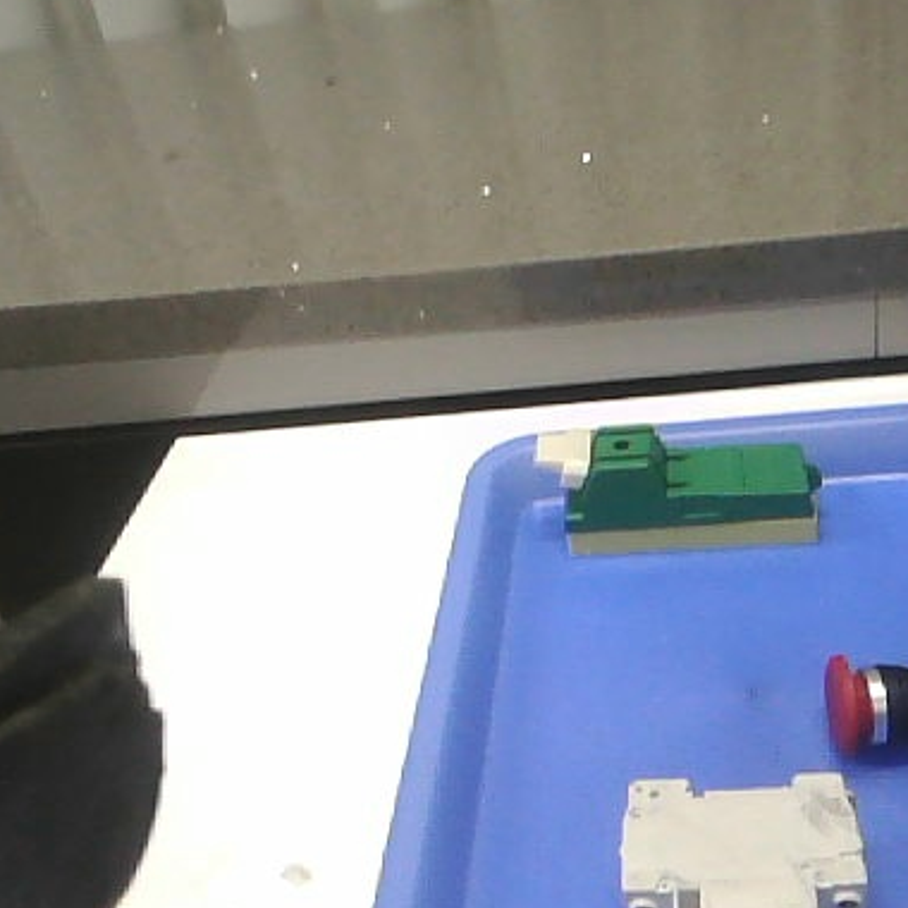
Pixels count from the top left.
How far forward of the tool tip is the blue tray near (581, 675), along the tool axis, in m? Reply in plain English. The gripper's remaining advance to be level with the blue tray near (581, 675) is 0.325 meters.
